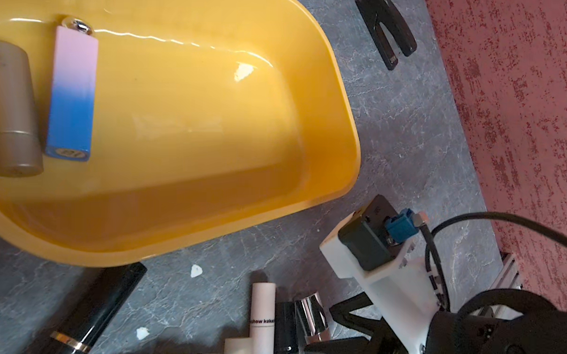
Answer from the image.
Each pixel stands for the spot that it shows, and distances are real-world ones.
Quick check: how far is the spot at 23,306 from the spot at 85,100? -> 11.1 centimetres
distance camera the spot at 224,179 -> 27.2 centimetres
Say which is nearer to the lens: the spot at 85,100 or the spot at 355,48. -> The spot at 85,100
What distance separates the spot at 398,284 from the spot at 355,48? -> 35.6 centimetres
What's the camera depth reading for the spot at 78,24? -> 22.6 centimetres
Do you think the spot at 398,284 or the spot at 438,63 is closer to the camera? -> The spot at 398,284
